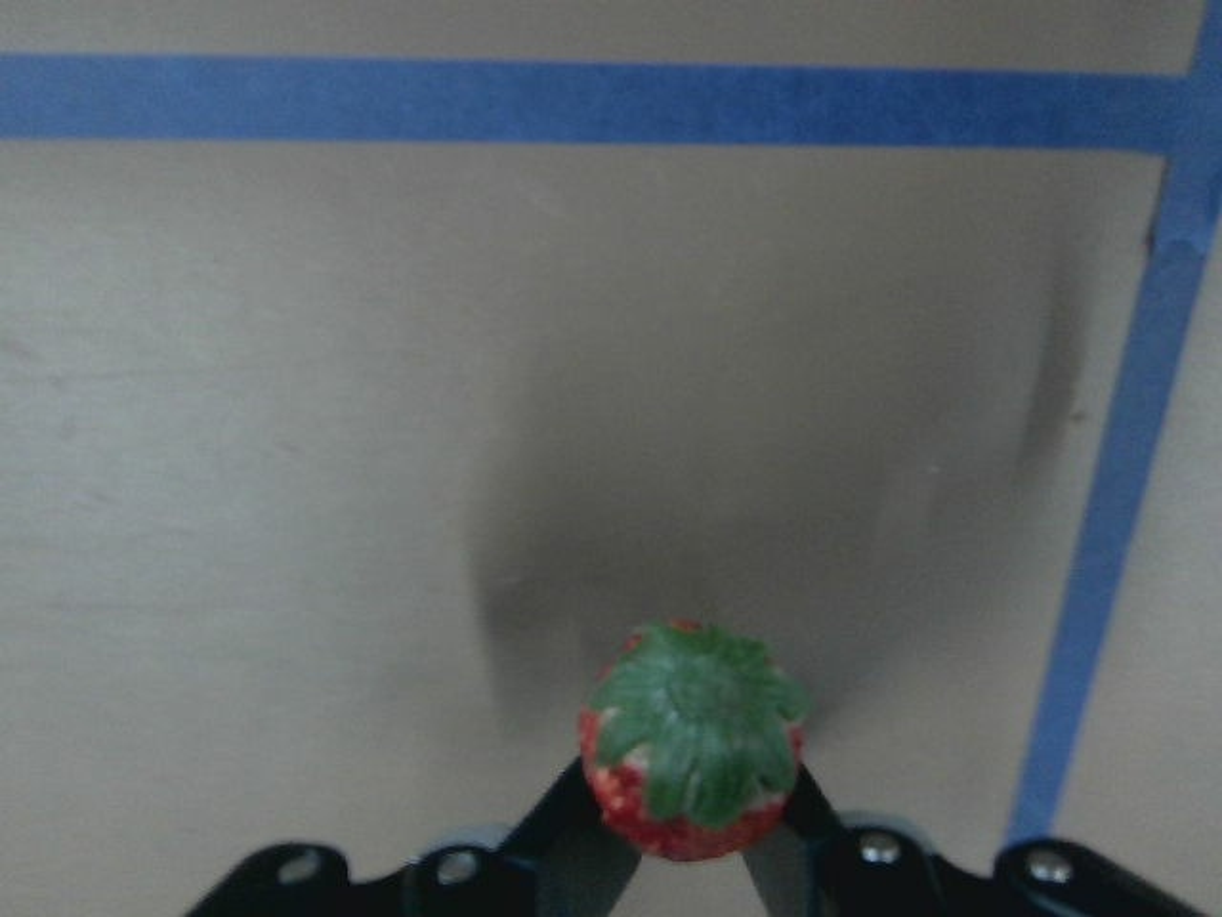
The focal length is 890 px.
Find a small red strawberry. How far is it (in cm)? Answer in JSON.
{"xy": [690, 721], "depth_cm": 12.2}
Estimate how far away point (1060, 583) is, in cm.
16.4
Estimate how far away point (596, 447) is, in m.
0.144
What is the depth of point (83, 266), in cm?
12.6
